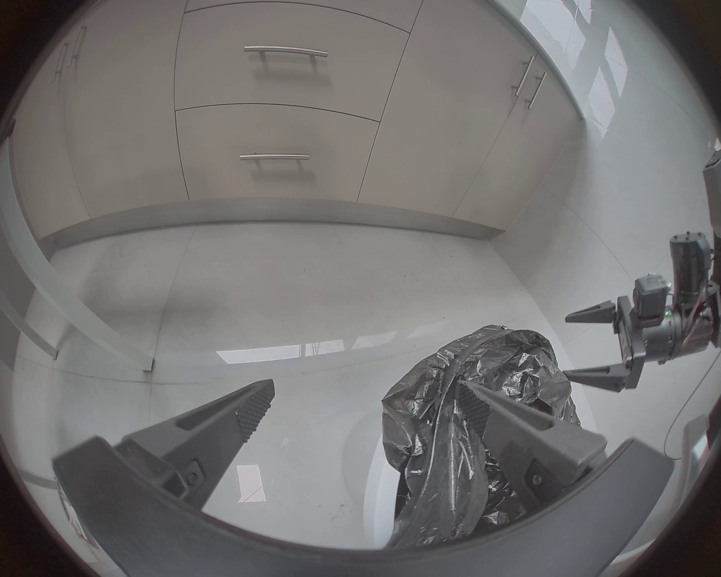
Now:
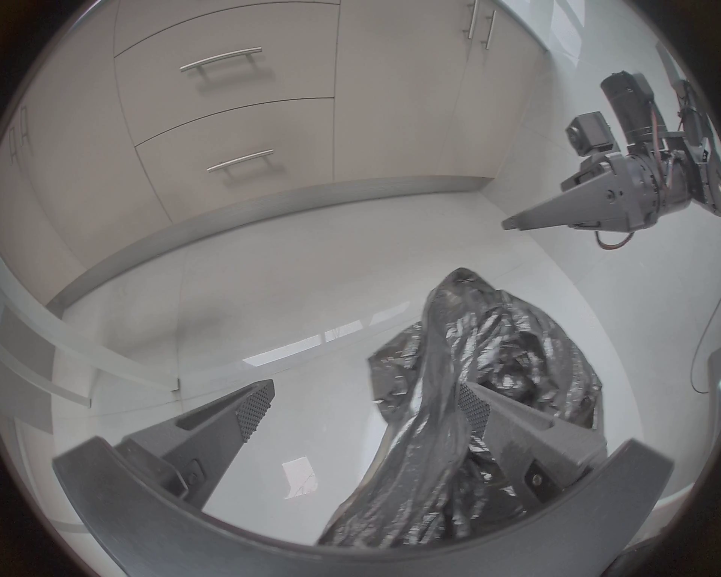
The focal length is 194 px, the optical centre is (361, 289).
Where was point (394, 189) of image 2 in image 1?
[409, 222]
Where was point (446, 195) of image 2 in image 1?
[456, 238]
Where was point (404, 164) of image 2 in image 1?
[425, 201]
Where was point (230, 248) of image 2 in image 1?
[238, 240]
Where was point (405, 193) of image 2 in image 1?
[419, 228]
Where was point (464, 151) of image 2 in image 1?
[483, 201]
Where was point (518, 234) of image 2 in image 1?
[518, 289]
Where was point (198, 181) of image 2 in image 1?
[226, 165]
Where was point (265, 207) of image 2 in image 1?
[283, 209]
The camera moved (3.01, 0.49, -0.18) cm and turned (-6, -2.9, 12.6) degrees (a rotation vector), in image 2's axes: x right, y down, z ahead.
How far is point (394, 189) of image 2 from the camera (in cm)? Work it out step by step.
Same point in image 1: (409, 222)
Lens distortion: too large to triangulate
Estimated depth ≈ 67.5 cm
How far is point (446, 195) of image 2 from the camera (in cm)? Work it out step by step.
Same point in image 1: (456, 238)
Lens distortion: too large to triangulate
Estimated depth ≈ 77.7 cm
